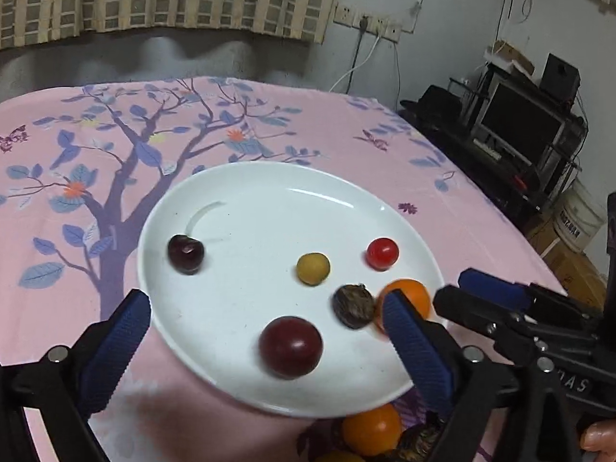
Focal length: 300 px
What's nearer the camera in this picture, the white plate or the dark plum?
=> the dark plum
For this photo, is the cherry tomato or the wrinkled dark fruit at (353, 306) closer to the camera?
=> the wrinkled dark fruit
Grasp planning: width of the small yellow fruit at (312, 268)?
=> 2.8 cm
